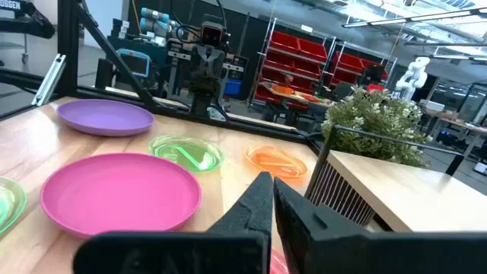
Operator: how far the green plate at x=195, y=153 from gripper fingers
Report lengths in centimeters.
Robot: approximately 44.3 centimetres
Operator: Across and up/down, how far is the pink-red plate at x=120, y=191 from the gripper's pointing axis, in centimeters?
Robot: left by 18.8 centimetres and down by 13.9 centimetres
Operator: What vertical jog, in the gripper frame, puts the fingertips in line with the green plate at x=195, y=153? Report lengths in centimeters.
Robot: down by 16.5 centimetres
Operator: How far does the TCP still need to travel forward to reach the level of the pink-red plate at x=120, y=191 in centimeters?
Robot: approximately 20.4 centimetres
